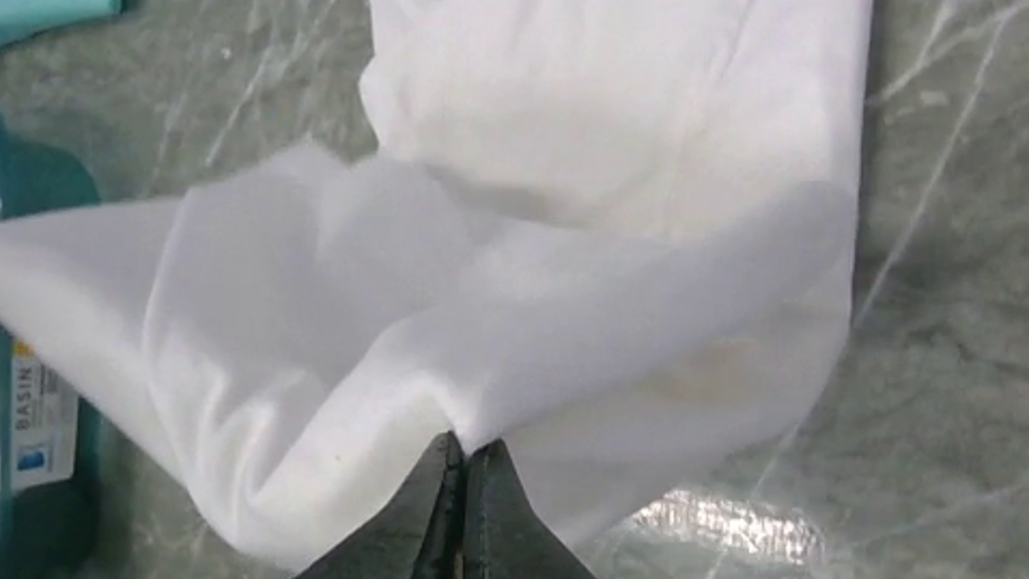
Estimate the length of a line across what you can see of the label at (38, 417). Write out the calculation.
Physical size ≈ 4.2 cm
Edges: (11, 417), (76, 417)
Apparent size = 76 - 11 = 65 px
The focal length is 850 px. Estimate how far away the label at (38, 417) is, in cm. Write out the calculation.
Depth = focal length · physical size / apparent size = 850 · 4.2 / 65 = 54.9 cm
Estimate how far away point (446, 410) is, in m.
0.14
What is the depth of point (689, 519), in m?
0.36
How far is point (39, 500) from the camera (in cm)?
54.3
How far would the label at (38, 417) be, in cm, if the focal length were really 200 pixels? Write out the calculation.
Depth = focal length · physical size / apparent size = 200 · 4.2 / 65 = 12.9 cm
